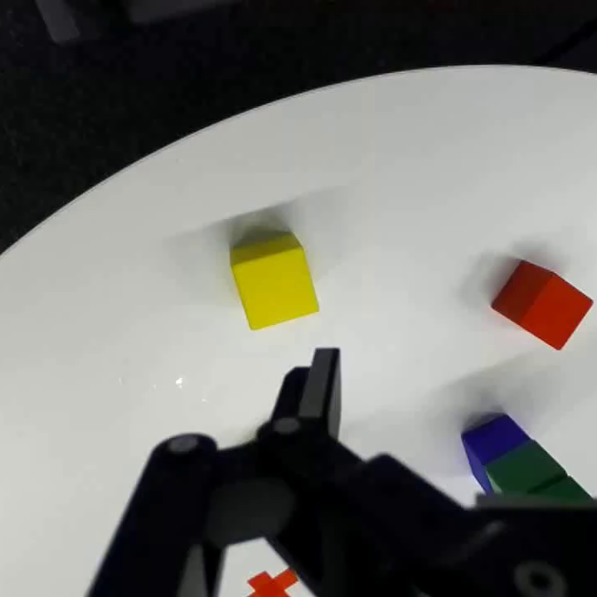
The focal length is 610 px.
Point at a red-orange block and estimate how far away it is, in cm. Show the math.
Position in the image: (541, 301)
Opposite edges: (508, 280), (576, 326)
Size in pixels = √((576 - 508)² + (326 - 280)²) = 82 px
Physical size ≈ 6.4 cm
Distance = focal length × physical size / size in pixels = 610 × 6.4 / 82 = 47.6 cm
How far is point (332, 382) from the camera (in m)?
0.14
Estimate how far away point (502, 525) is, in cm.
9.2
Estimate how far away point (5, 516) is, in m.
0.45
